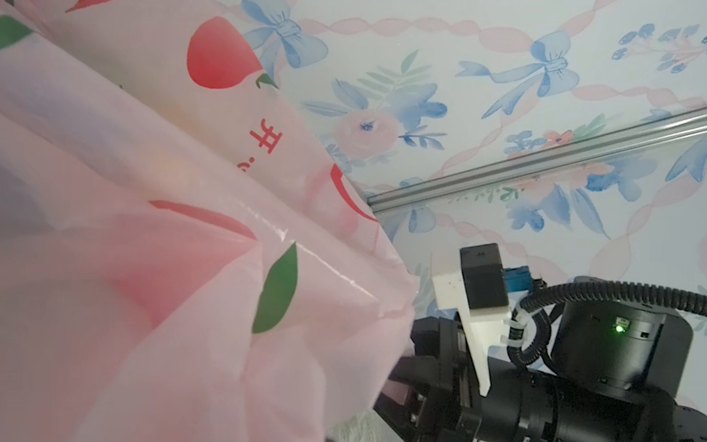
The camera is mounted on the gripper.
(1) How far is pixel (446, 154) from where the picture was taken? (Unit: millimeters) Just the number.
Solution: 899
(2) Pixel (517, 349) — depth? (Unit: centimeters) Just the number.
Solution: 33.8
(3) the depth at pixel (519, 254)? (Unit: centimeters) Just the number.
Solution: 89.6
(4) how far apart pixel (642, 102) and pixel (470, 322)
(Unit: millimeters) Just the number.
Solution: 688
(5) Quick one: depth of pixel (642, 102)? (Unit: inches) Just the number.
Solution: 31.4
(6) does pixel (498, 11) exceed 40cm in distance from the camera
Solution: yes
